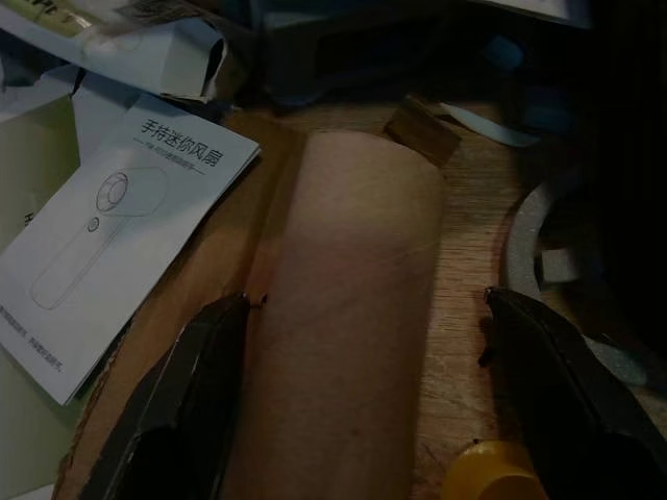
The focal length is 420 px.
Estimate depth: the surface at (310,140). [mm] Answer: Estimated at 113mm.
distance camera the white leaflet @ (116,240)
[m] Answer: 0.12m from the camera.
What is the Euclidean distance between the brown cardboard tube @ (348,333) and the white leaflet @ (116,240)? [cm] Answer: My estimate is 7cm.
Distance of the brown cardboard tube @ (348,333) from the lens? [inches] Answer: Its depth is about 4in.
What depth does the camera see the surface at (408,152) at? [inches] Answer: Around 4in.
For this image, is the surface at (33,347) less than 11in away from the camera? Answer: yes
